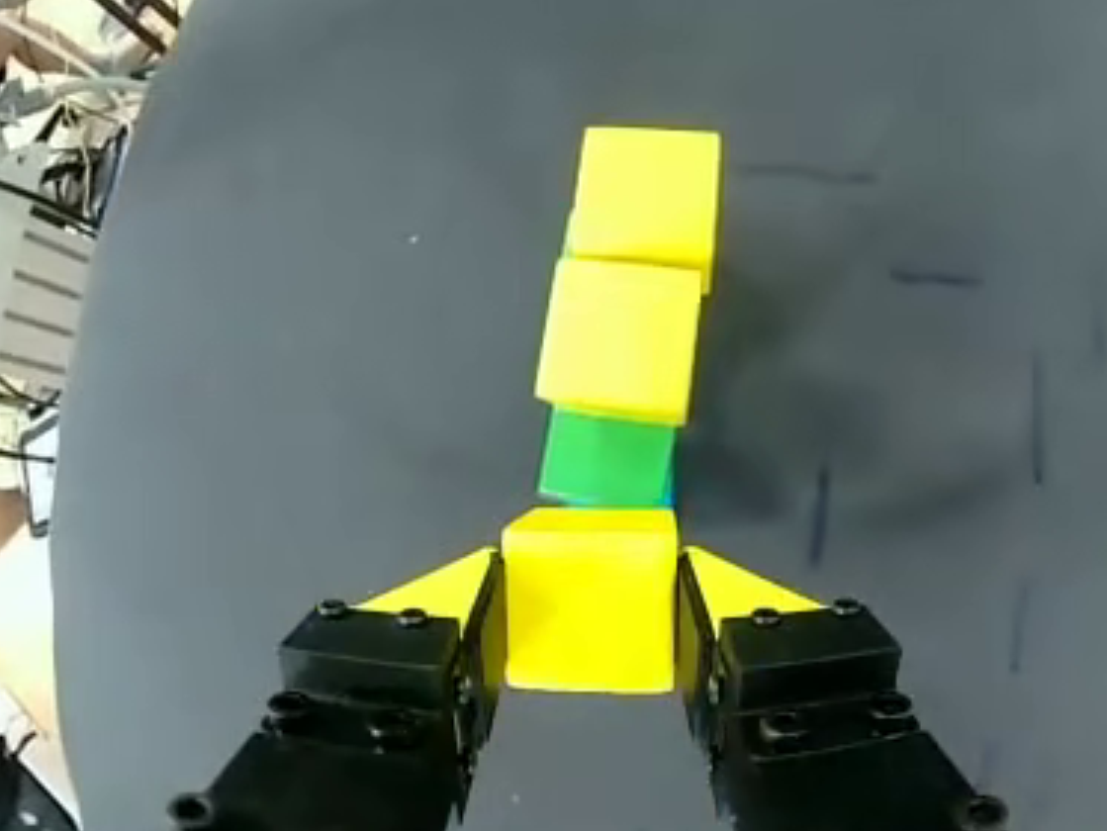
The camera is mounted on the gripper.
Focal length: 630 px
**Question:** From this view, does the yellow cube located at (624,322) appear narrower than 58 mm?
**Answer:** Yes.

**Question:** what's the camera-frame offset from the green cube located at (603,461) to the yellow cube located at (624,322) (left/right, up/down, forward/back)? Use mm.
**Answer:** Right by 4 mm; up by 33 mm; back by 24 mm.

